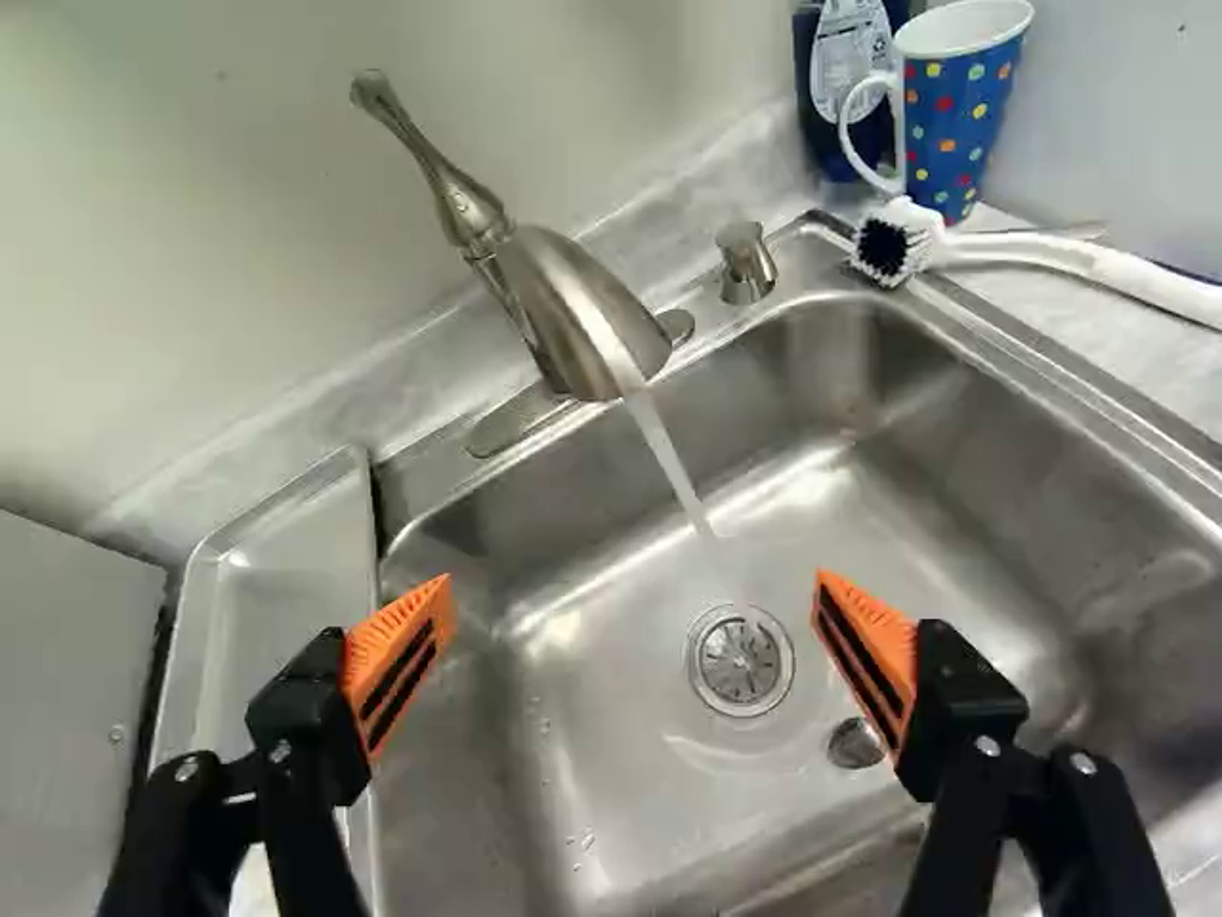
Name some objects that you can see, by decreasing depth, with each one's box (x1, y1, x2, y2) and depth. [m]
metal sink drain: [687, 606, 794, 718]; 0.488 m
metal tray: [151, 447, 378, 915]; 0.468 m
stainless steel sink: [376, 224, 1222, 915]; 0.442 m
blue soap bottle: [792, 0, 909, 183]; 0.361 m
white dish brush: [852, 197, 1222, 331]; 0.358 m
blue polka dot mug: [838, 0, 1033, 224]; 0.313 m
metal faucet: [351, 71, 672, 401]; 0.200 m

